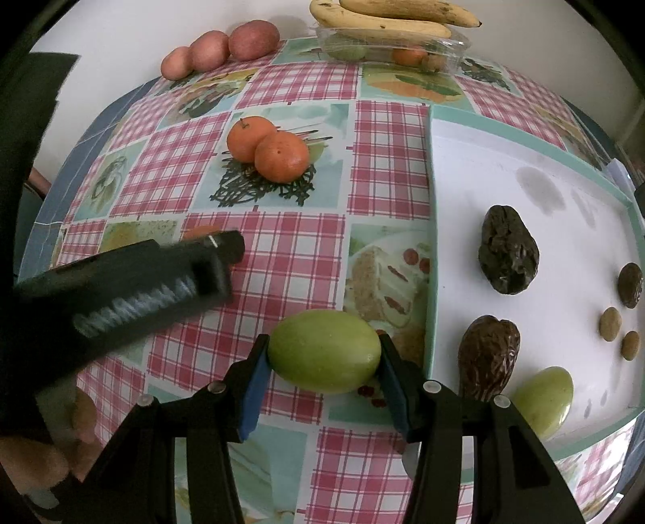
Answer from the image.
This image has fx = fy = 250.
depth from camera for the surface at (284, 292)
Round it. 14 centimetres
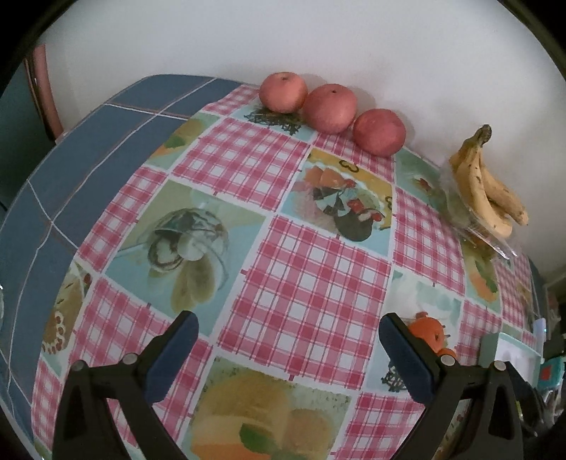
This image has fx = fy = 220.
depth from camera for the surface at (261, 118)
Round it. 26 centimetres
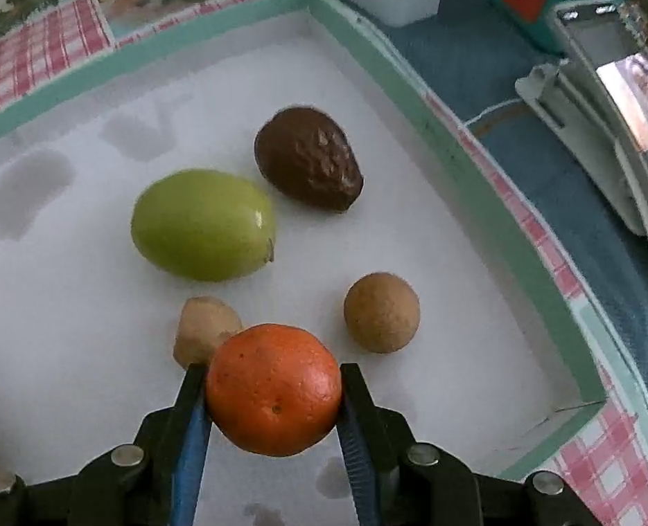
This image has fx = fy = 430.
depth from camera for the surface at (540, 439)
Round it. 13 centimetres
